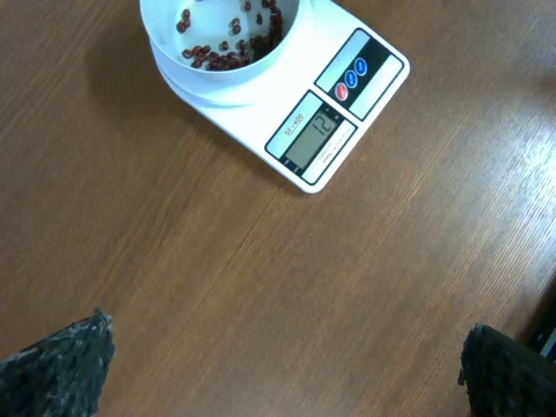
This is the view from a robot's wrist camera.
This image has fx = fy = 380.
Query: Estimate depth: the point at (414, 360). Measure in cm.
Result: 32.3 cm
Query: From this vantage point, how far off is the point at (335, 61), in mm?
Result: 333 mm
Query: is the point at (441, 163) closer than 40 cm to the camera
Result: Yes
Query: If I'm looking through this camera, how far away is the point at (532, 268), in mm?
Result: 325 mm
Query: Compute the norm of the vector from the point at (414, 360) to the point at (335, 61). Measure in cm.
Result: 27.3 cm
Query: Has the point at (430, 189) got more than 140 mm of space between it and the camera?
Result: Yes
